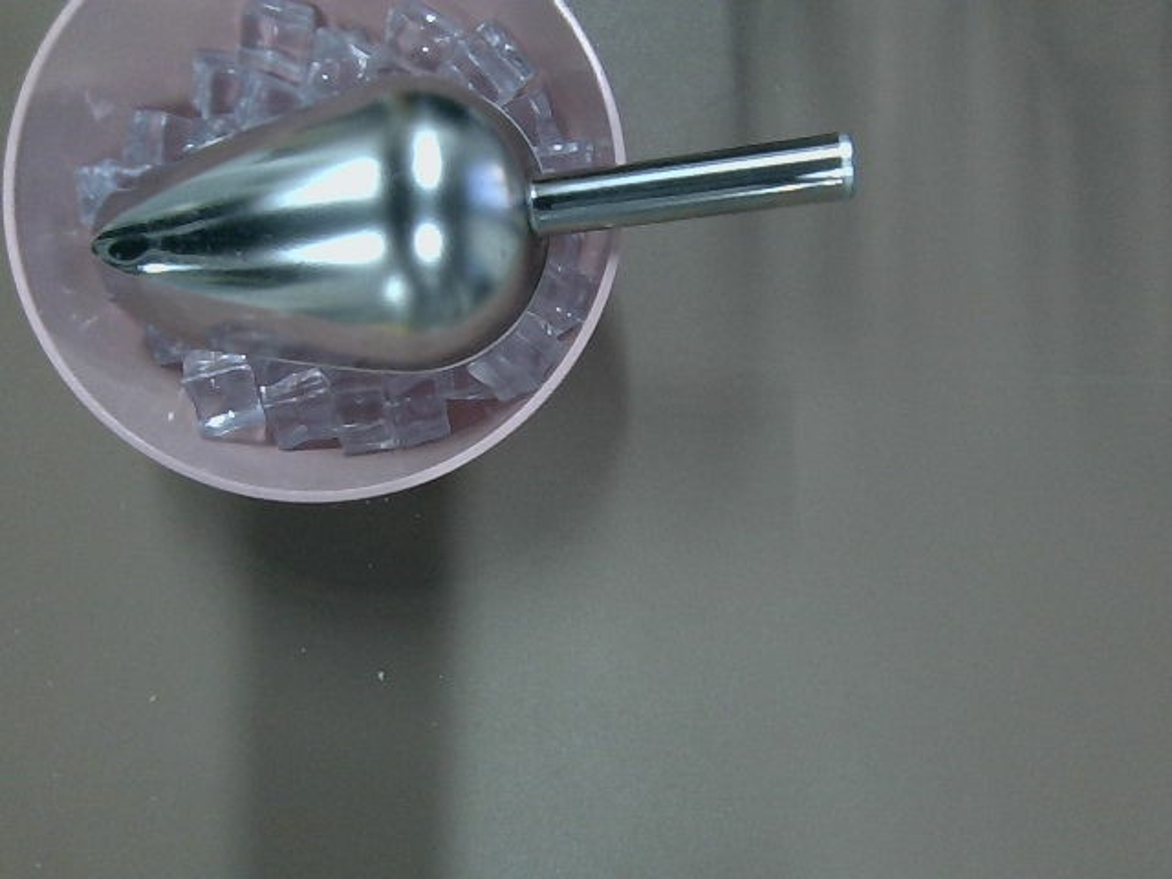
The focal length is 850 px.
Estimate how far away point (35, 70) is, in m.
0.268
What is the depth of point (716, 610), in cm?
36.1
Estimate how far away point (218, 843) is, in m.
0.361
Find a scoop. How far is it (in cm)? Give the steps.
Location: (363, 229)
Endpoints: (431, 82), (517, 320)
Span in pixels = sqrt((517 - 431)^2 + (320 - 82)^2) = 253 px
Real span ≈ 7.7 cm
Distance from the camera = focal length * real span / span in pixels = 850 * 7.7 / 253 = 25.9 cm
